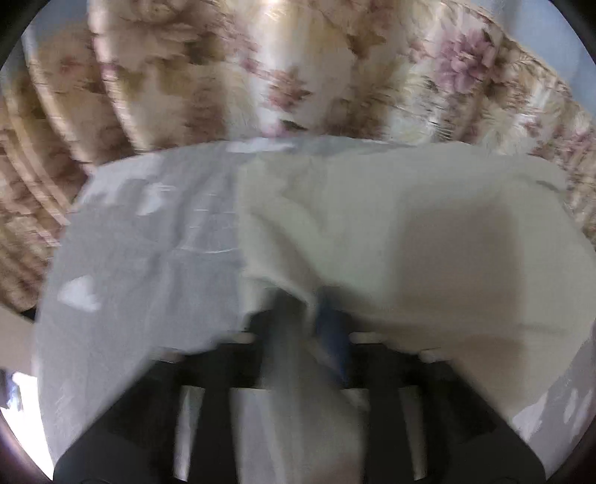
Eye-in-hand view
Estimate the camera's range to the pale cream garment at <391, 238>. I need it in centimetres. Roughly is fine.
Approx. 19 cm
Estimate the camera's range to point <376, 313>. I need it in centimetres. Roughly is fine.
Approx. 14 cm
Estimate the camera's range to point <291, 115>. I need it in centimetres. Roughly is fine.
Approx. 25 cm
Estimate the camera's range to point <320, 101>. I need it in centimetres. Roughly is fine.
Approx. 24 cm
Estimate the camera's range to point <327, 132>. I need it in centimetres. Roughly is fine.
Approx. 29 cm
